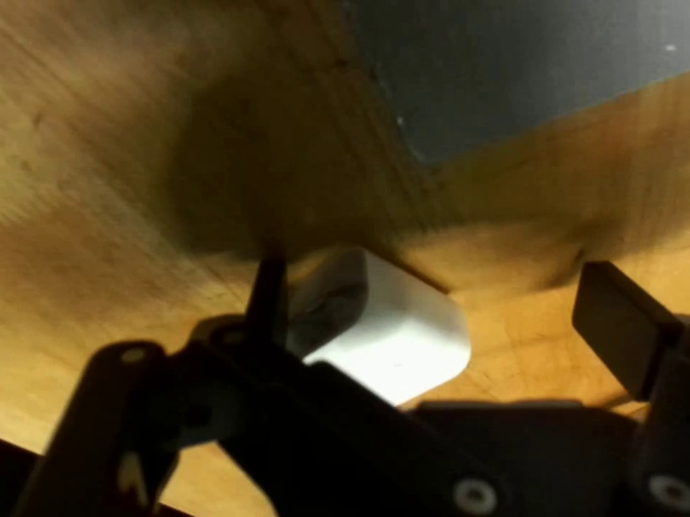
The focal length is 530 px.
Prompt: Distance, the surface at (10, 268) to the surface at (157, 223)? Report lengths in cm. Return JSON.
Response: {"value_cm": 5.0}

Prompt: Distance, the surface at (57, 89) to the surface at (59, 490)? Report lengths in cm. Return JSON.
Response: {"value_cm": 8.1}

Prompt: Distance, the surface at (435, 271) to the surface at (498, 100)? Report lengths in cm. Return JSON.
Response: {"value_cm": 6.1}

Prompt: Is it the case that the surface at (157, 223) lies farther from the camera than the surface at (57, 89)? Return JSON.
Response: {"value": true}

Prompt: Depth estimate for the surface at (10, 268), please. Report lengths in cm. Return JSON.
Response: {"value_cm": 15.4}

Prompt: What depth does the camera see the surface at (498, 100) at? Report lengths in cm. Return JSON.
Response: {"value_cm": 11.9}

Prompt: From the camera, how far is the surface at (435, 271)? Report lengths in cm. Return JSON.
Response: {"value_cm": 16.5}

